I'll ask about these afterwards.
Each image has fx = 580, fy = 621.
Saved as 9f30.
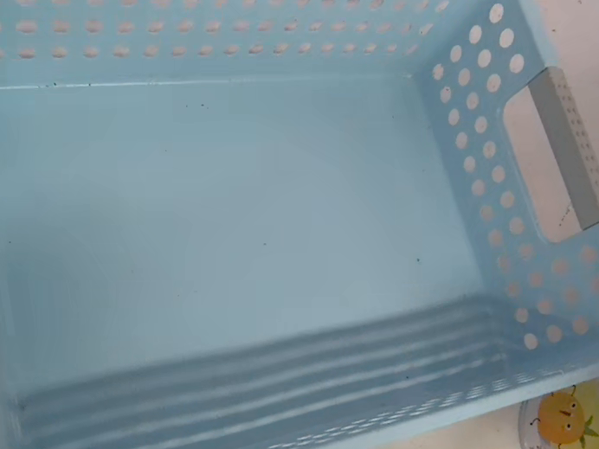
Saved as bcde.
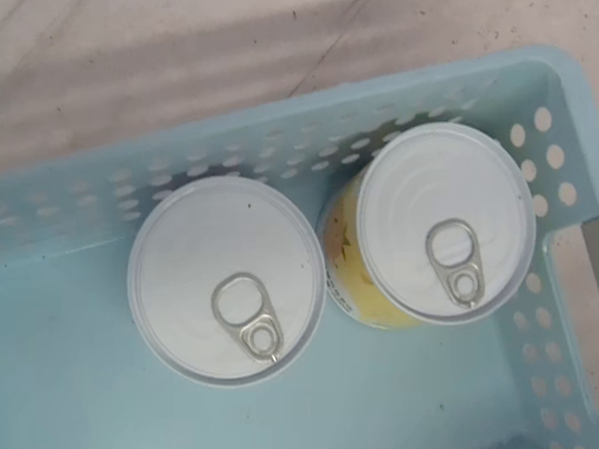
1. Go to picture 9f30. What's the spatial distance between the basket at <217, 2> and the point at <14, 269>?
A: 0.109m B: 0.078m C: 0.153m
C
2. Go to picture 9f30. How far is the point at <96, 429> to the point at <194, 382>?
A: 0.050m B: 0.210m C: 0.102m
A
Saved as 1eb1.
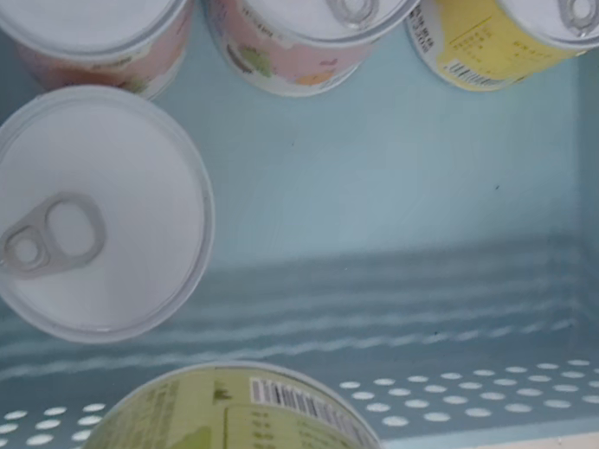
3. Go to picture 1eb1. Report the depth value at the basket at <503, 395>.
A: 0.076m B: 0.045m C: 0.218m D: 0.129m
C
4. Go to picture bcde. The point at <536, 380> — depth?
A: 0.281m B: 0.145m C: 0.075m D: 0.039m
A
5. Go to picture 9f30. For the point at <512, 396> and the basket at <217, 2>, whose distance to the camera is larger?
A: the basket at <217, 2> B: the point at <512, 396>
A
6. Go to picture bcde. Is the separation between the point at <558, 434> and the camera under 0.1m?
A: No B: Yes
A
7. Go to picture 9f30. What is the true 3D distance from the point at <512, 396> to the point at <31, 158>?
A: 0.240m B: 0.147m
A
